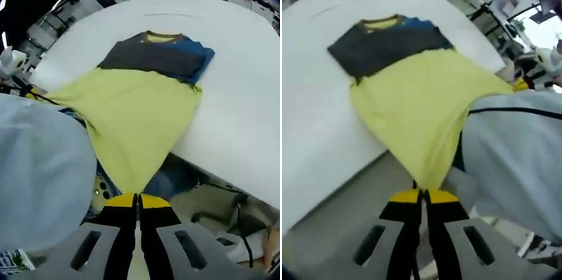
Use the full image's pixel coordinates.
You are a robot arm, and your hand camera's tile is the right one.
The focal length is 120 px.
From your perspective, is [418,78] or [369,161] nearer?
[369,161]

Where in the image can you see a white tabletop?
(295,134)

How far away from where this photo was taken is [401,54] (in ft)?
0.784

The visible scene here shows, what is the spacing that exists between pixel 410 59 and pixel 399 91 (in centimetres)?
10.6

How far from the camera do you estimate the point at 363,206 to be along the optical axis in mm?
197

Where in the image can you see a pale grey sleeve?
(534,163)

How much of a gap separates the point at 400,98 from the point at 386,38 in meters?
0.191

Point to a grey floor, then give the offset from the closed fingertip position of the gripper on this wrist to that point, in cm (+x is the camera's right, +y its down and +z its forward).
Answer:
[342,204], offset (-15.3, 8.0, 5.6)

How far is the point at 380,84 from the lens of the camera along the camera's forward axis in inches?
8.09

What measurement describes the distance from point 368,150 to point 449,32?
18.65 inches

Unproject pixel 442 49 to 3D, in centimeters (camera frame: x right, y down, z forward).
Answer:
(6.1, -26.7, 29.1)

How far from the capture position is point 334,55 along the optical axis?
17.5 cm

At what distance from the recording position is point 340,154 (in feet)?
0.621

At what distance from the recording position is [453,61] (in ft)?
0.921

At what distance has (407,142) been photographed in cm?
17.4

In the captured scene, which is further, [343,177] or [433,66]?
[433,66]

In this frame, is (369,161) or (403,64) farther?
(403,64)

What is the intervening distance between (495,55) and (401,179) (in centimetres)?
68.5

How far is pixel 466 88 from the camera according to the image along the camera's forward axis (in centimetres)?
25.0

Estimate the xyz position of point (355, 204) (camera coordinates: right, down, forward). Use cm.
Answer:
(-12.8, 12.6, 19.2)
